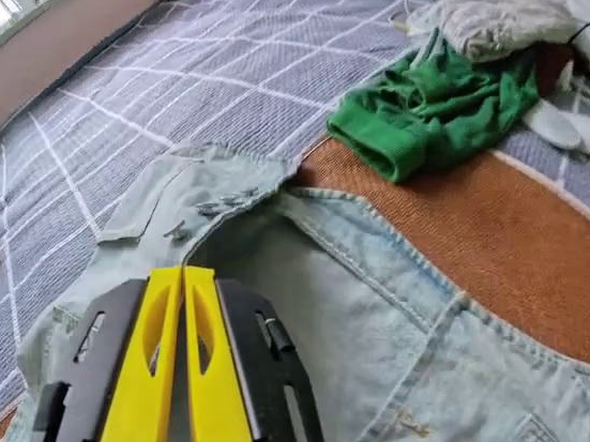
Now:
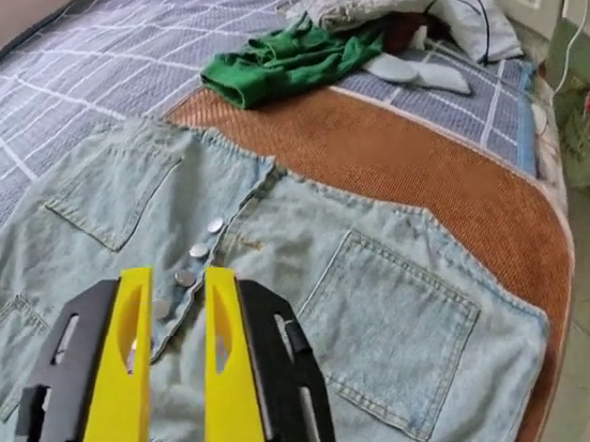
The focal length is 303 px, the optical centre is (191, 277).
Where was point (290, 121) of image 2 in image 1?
[457, 211]
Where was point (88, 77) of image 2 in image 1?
[170, 105]
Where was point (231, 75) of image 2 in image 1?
[377, 131]
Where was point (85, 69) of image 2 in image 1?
[167, 93]
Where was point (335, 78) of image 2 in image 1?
[498, 138]
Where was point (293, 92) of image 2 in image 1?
[456, 161]
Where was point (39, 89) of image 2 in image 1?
[114, 116]
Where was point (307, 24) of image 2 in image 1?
[442, 46]
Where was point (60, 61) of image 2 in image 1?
[137, 81]
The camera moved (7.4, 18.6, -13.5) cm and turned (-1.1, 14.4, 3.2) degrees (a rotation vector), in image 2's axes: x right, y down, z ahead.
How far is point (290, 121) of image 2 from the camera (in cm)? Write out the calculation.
In image 1: (457, 211)
Lens distortion: too large to triangulate
Depth by eye ~ 51.7 cm
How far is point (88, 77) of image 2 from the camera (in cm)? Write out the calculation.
In image 1: (170, 105)
Lens distortion: too large to triangulate
Depth by eye ~ 87.0 cm
